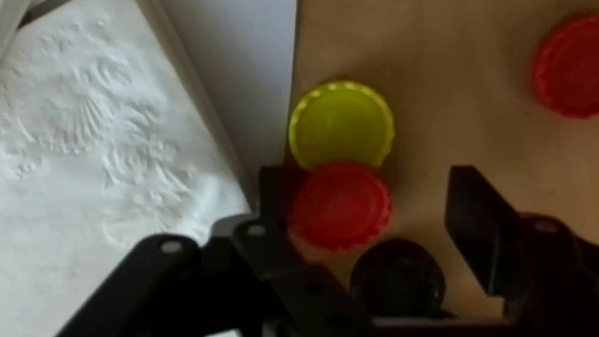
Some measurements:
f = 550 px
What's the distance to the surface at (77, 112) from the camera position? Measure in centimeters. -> 14.7 centimeters, roughly.
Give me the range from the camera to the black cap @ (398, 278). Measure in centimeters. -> Somewhere near 18.3 centimeters.
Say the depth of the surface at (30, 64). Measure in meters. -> It's 0.141 meters away.
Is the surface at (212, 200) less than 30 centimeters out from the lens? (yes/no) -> Yes
